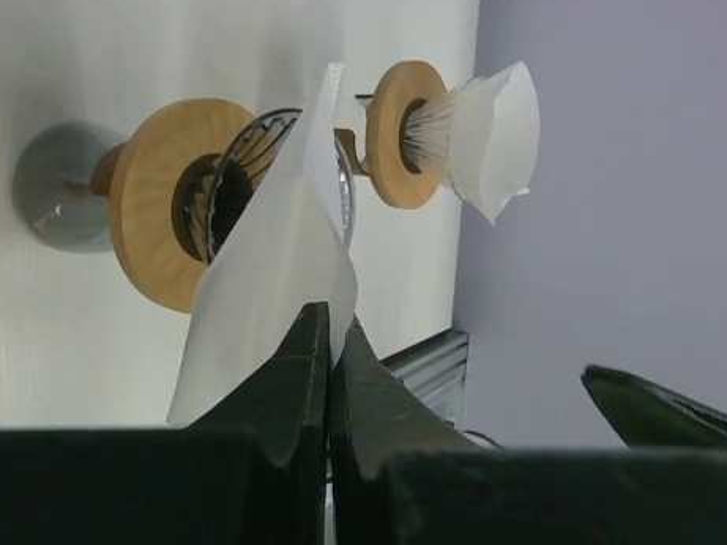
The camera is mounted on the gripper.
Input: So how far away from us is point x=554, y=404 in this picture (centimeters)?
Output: 96.0 cm
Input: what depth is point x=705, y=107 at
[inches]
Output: 30.7 in
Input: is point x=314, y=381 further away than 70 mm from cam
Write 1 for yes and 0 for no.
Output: 1
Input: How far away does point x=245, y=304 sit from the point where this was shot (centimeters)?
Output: 17.4 cm
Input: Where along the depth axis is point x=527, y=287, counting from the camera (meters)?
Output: 0.953 m
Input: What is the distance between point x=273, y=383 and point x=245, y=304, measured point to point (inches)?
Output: 3.2 in
